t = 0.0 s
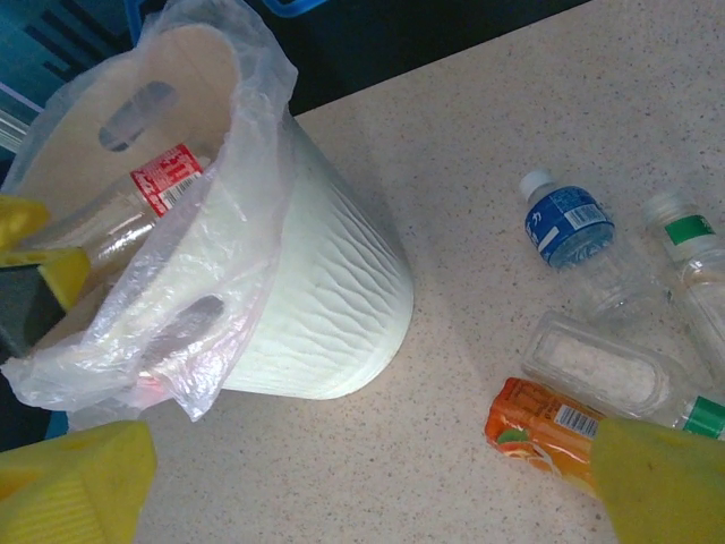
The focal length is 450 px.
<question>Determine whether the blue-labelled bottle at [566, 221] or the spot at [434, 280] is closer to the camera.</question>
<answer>the blue-labelled bottle at [566, 221]</answer>
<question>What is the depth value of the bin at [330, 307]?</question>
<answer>approx. 0.35 m</answer>
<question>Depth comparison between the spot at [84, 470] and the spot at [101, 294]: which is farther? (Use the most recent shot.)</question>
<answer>the spot at [101, 294]</answer>
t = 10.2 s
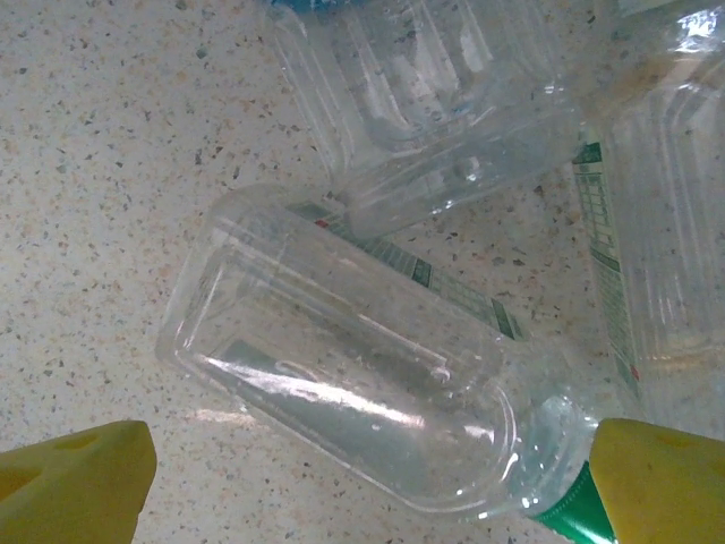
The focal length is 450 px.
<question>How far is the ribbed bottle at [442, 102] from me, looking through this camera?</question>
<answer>approx. 0.14 m</answer>
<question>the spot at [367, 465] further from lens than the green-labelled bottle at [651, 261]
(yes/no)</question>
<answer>no</answer>
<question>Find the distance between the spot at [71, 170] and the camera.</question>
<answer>approx. 0.18 m</answer>
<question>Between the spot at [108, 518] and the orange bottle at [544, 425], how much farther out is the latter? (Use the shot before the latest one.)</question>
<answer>approx. 0.25 m</answer>
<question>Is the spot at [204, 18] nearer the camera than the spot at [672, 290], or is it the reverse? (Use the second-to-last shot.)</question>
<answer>the spot at [204, 18]</answer>
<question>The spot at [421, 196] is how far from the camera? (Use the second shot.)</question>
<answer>approx. 0.15 m</answer>
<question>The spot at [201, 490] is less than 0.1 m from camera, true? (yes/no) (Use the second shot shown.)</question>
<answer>no</answer>
